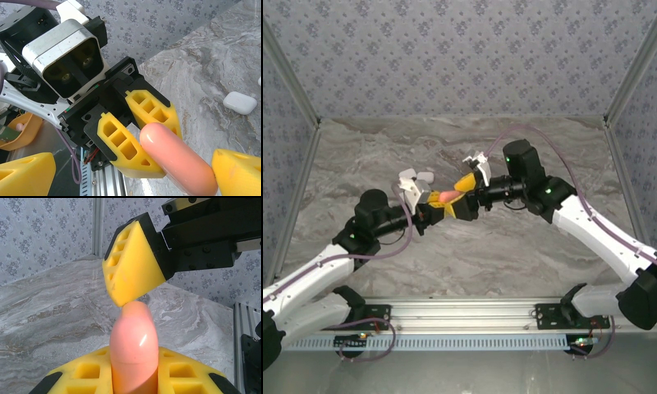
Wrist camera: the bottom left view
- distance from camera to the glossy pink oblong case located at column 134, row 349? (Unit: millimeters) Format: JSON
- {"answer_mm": 60}
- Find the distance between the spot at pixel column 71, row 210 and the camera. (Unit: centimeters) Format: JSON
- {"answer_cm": 67.0}
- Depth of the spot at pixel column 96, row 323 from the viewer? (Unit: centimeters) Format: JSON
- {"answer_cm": 44.4}
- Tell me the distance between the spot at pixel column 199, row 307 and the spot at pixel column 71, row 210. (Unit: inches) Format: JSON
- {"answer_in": 25.6}
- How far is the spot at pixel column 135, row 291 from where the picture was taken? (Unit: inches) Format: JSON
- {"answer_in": 4.6}
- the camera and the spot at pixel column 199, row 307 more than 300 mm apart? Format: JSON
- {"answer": true}
